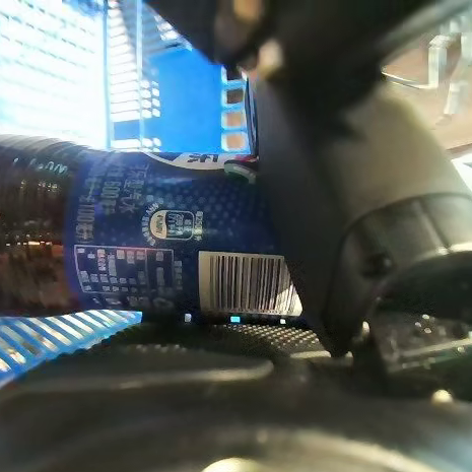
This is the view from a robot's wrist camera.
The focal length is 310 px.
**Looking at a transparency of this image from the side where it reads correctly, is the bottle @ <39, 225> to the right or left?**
Left

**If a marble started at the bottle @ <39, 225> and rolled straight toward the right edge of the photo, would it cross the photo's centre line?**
Yes

